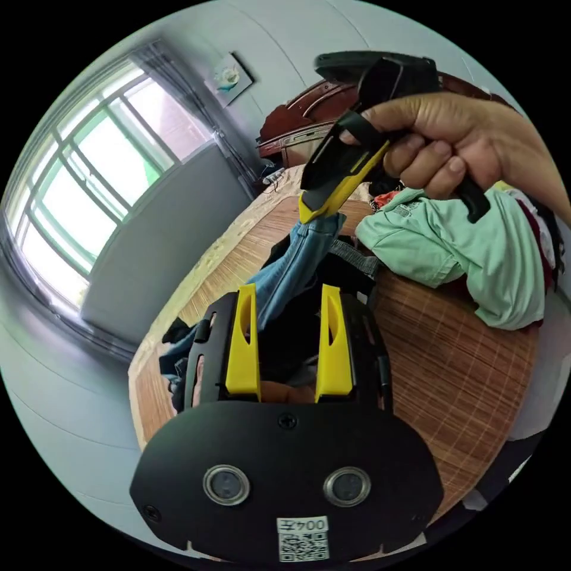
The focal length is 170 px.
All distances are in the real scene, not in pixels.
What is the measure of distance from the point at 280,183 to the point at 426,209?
1867mm

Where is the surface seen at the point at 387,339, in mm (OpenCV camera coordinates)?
(404, 196, 588)

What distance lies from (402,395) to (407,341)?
211 millimetres

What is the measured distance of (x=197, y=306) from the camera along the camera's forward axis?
51.09 inches

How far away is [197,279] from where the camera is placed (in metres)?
1.555

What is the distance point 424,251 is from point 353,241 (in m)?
0.379

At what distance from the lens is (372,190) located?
1028 millimetres

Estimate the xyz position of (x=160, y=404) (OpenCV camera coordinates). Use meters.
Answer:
(-0.967, 0.860, 0.867)

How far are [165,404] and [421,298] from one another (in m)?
1.700

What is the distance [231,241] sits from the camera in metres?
1.618

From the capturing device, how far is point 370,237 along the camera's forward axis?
2.522ft

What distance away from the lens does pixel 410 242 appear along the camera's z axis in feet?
1.938

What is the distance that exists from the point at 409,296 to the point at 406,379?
355 mm

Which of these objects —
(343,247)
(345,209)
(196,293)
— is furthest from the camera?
(196,293)

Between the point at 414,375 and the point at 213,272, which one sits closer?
the point at 414,375

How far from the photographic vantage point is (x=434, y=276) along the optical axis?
52.1 centimetres

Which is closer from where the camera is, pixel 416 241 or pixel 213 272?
pixel 416 241

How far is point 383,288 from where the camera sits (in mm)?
700

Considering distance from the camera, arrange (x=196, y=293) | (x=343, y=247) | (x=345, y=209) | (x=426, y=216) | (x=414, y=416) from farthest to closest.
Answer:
(x=196, y=293), (x=345, y=209), (x=343, y=247), (x=426, y=216), (x=414, y=416)

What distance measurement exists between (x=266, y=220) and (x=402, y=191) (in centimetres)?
119.9

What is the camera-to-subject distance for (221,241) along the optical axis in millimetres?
1724

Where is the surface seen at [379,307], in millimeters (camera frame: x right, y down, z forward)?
(406, 73, 667)
